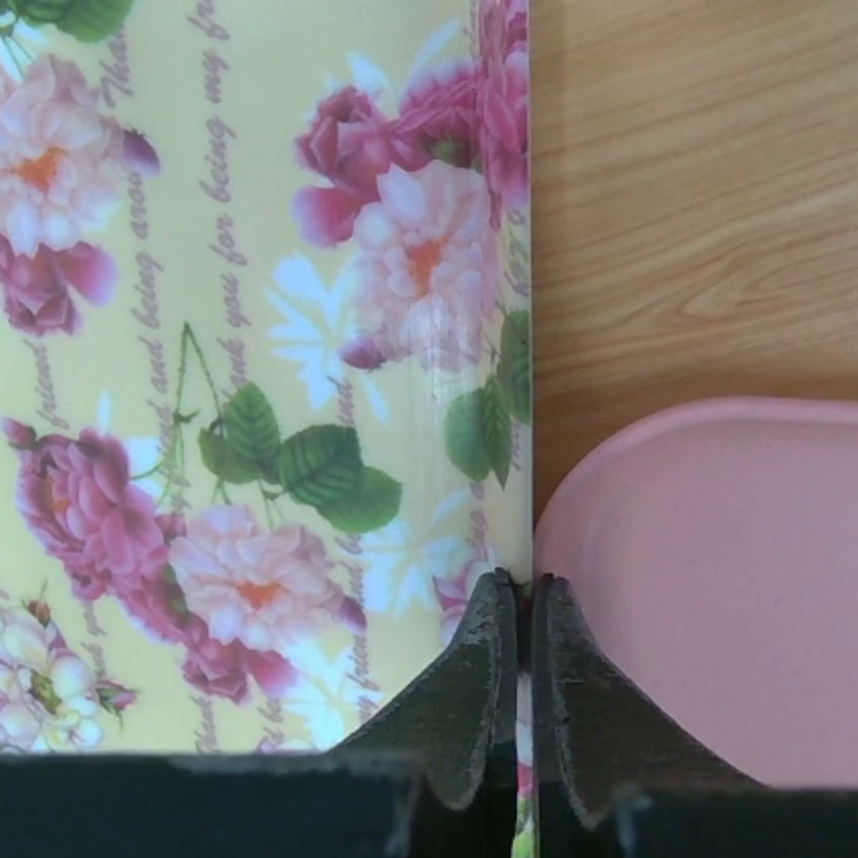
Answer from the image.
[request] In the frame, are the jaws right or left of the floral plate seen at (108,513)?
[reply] Right
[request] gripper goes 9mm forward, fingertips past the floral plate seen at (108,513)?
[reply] Nope
